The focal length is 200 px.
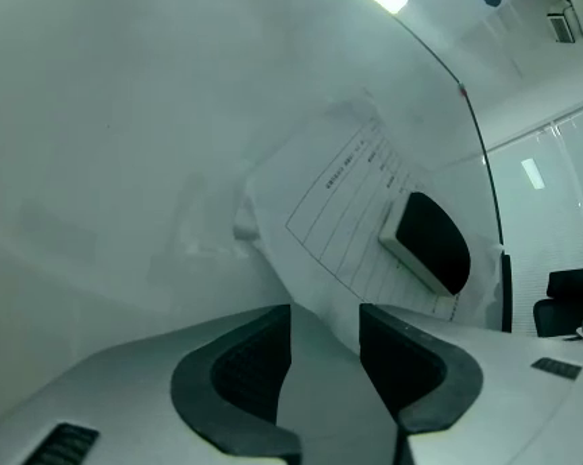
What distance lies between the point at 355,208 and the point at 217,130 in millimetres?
119

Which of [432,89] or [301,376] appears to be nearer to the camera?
[301,376]

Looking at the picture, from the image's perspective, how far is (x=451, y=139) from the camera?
276mm

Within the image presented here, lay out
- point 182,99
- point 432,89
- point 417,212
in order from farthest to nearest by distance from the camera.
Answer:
point 432,89
point 417,212
point 182,99

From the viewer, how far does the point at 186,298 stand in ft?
0.359

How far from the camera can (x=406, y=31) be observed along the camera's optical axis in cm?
33.3

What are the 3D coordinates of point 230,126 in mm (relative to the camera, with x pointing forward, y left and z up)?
(130, 45, 73)

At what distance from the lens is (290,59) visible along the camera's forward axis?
6.26 inches

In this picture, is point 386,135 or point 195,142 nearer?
point 195,142

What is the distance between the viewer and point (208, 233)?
11.8cm

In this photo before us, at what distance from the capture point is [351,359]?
0.137 meters

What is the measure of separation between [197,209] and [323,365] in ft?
0.427

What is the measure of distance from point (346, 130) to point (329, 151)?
0.035m

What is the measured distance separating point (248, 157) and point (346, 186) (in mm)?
79

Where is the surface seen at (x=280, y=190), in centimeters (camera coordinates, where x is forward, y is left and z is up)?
(13.7, 0.8, 2.8)

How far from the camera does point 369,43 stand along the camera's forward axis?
226mm

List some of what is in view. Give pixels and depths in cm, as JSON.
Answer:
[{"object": "sheet", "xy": [348, 202], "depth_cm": 15.6}]

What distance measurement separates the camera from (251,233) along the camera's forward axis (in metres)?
0.127
